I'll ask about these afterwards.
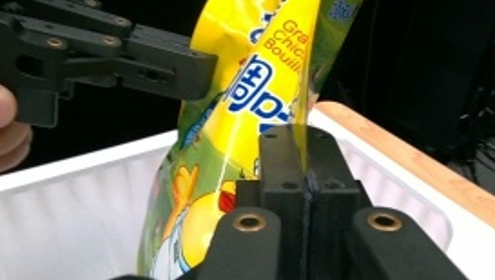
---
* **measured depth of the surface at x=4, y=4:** 16.8 cm.
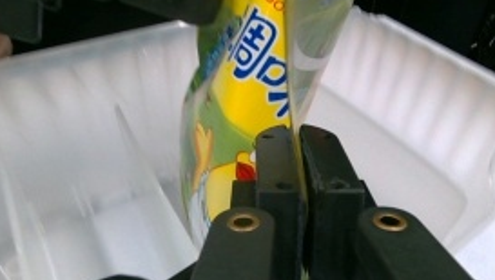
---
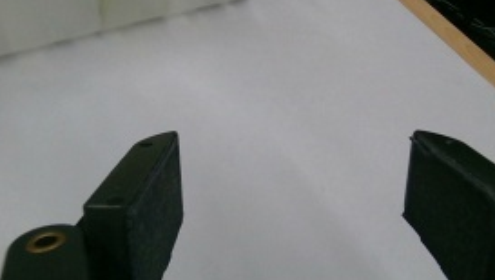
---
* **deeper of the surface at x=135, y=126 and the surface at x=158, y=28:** The surface at x=158, y=28.
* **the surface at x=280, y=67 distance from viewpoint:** 28.7 cm.
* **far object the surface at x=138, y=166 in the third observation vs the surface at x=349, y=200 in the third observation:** The surface at x=349, y=200 in the third observation.
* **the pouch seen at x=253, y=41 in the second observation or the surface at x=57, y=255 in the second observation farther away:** The surface at x=57, y=255 in the second observation.
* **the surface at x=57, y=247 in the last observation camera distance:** 6.4 cm.
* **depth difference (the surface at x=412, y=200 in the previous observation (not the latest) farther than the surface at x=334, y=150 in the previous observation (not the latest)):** 11.7 cm.
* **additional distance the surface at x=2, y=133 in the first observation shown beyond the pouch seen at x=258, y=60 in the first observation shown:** 4.1 cm.
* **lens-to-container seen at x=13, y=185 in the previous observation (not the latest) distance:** 19.5 cm.
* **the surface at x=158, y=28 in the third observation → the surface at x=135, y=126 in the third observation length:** 8.6 cm.
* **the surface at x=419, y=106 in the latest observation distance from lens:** 30.2 cm.
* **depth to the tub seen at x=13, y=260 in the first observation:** 21.6 cm.
